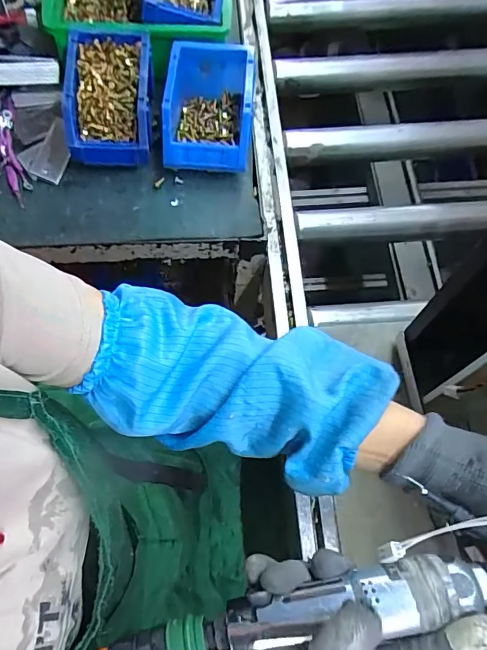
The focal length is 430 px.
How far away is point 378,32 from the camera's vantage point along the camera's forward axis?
92.8 centimetres

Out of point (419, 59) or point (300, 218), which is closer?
point (300, 218)

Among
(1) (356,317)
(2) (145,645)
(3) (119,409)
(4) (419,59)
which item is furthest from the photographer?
(4) (419,59)

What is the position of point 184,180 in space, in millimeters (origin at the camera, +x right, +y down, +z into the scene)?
(-79, -183, 605)

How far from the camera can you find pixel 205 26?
636 millimetres

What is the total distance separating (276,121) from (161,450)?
0.52 m

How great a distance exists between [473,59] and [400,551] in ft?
2.77

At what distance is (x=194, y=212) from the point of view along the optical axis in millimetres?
587

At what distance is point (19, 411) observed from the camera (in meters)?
0.24

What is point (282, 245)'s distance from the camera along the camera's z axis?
24.10 inches

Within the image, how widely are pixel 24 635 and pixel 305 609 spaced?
0.16m

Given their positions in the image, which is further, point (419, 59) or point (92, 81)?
point (419, 59)

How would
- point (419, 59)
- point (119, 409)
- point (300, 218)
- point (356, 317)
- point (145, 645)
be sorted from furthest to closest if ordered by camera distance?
point (419, 59), point (300, 218), point (356, 317), point (119, 409), point (145, 645)

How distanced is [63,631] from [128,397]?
0.14 metres

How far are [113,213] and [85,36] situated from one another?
0.724ft

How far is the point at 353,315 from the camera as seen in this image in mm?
578

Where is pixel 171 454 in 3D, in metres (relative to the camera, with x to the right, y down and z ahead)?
(-0.094, 0.170, 0.539)

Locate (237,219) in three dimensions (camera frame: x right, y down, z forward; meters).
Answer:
(-0.010, -0.129, 0.587)

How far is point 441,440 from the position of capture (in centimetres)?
28.8

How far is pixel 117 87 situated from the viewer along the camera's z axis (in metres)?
0.60

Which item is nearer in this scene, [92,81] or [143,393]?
[143,393]

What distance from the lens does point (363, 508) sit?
0.45 m

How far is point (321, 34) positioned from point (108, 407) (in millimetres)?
882
